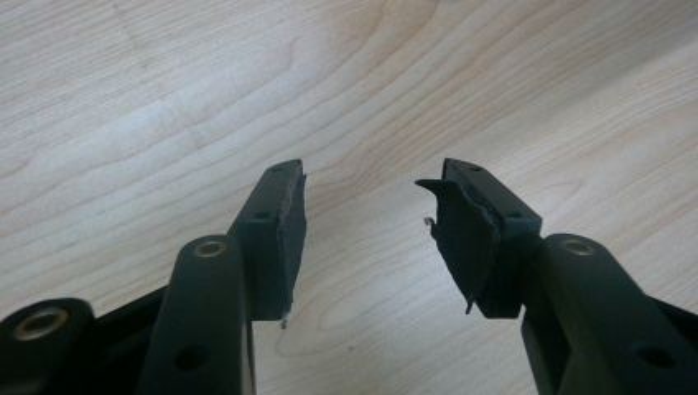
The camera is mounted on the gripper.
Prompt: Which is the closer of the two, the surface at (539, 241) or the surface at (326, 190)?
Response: the surface at (539, 241)

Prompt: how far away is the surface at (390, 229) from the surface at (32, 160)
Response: around 0.167 meters

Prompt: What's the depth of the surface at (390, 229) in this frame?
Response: around 0.173 meters

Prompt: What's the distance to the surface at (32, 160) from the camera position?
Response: around 0.160 meters

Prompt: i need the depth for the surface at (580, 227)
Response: around 0.183 meters

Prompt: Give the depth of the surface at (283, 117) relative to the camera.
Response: around 0.173 meters

